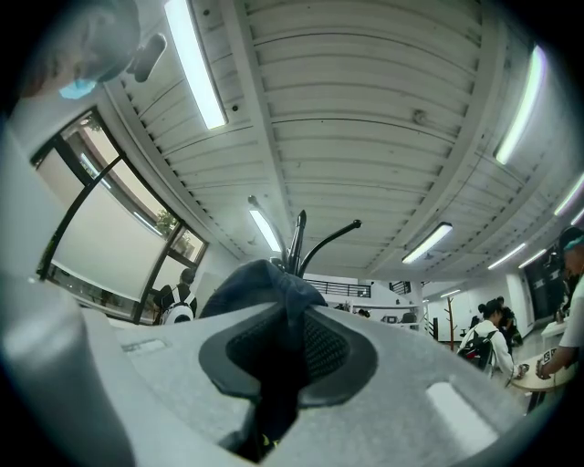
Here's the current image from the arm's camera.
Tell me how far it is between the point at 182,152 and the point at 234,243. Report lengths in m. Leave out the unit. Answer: 2.48
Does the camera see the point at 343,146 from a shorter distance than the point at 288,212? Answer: Yes
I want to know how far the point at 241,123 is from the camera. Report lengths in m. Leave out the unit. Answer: 1.06
